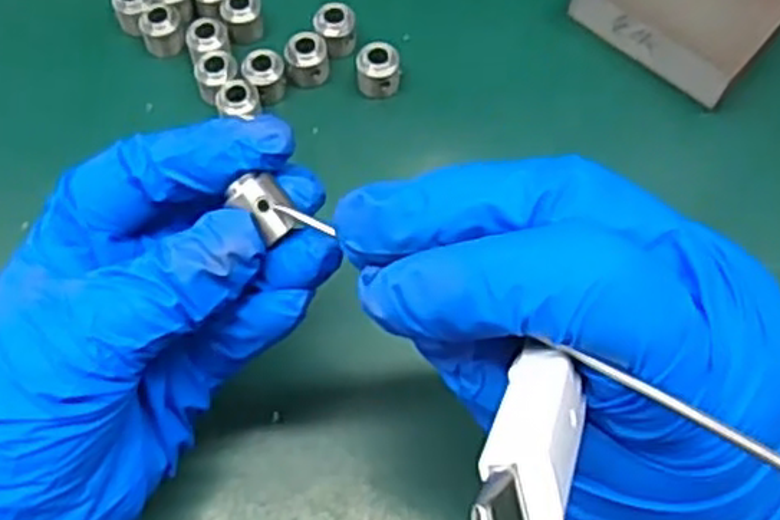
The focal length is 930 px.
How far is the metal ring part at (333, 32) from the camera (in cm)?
36.7
